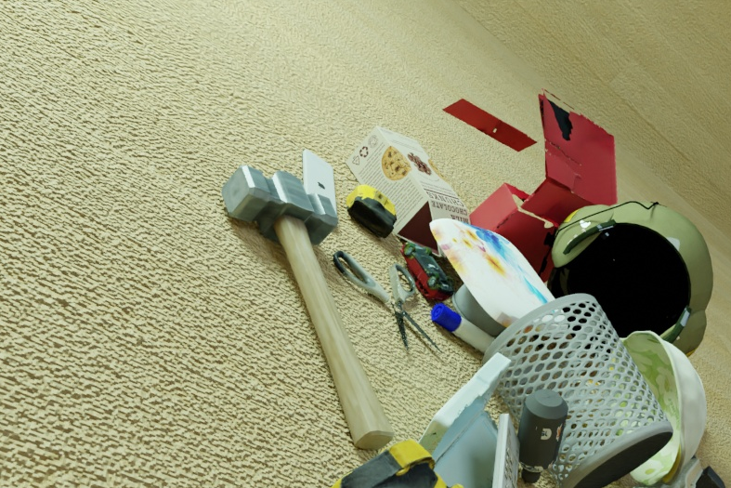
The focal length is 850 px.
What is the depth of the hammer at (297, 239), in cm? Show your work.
Opposite edges: (240, 166), (390, 441)
Actual size parallel to the image plane ~ 30.4 cm
Size in the image = sqrt((390 - 240)**2 + (441 - 166)**2) = 313 px
Distance = focal length * actual size / size in the image = 850 * 30.4 / 313 = 82.6 cm
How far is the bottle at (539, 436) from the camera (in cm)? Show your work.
Opposite edges: (550, 390), (527, 483)
Actual size parallel to the image plane ~ 10.0 cm
Size in the image = sqrt((550 - 527)**2 + (483 - 390)**2) = 96 px
Distance = focal length * actual size / size in the image = 850 * 10.0 / 96 = 88.5 cm
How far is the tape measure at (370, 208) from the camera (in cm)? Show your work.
Opposite edges: (346, 197), (393, 229)
Actual size parallel to the image plane ~ 7.2 cm
Size in the image = sqrt((393 - 346)**2 + (229 - 197)**2) = 57 px
Distance = focal length * actual size / size in the image = 850 * 7.2 / 57 = 107.4 cm
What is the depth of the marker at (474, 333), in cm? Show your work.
Opposite edges: (432, 307), (508, 362)
Actual size parallel to the image plane ~ 11.6 cm
Size in the image = sqrt((508 - 432)**2 + (362 - 307)**2) = 94 px
Distance = focal length * actual size / size in the image = 850 * 11.6 / 94 = 104.9 cm
